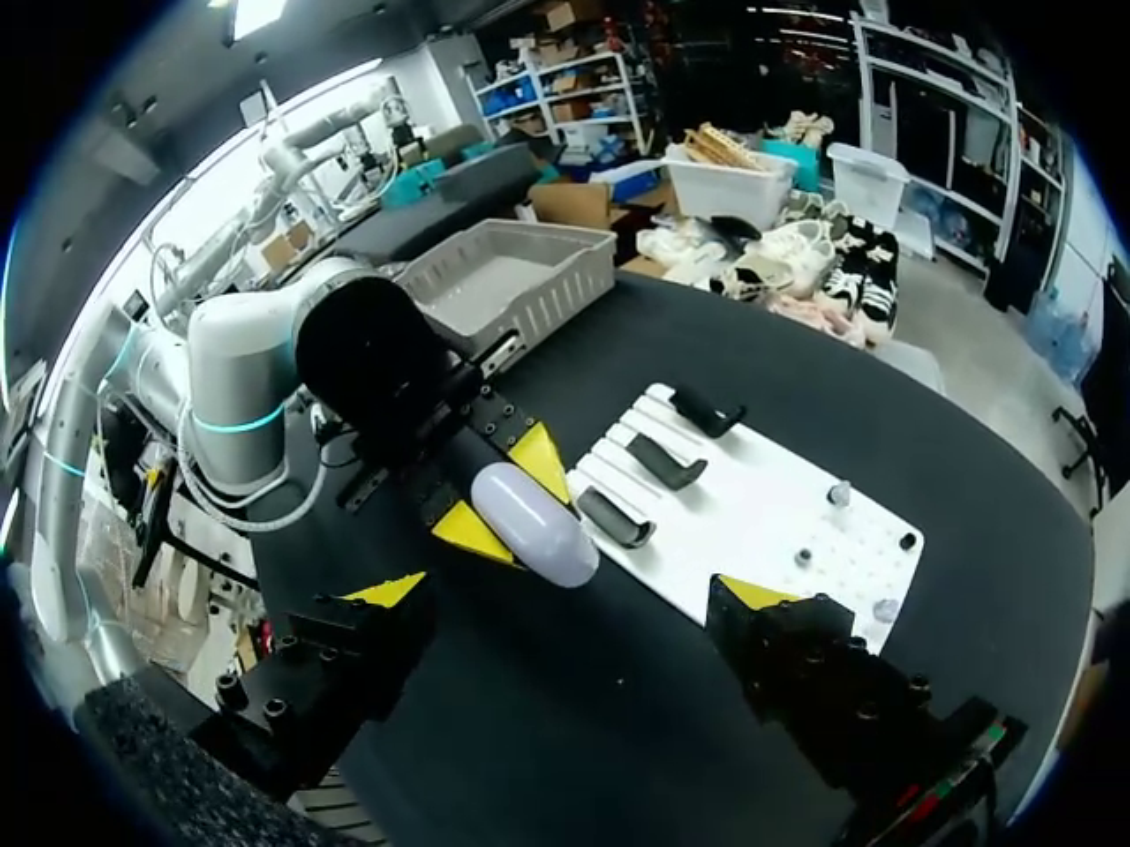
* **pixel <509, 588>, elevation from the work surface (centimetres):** 0
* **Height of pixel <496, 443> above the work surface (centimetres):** 16
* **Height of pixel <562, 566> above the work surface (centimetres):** 16
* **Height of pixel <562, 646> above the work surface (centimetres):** 0
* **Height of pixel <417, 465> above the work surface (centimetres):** 16
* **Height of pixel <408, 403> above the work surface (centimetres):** 17
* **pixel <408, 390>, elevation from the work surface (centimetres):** 18
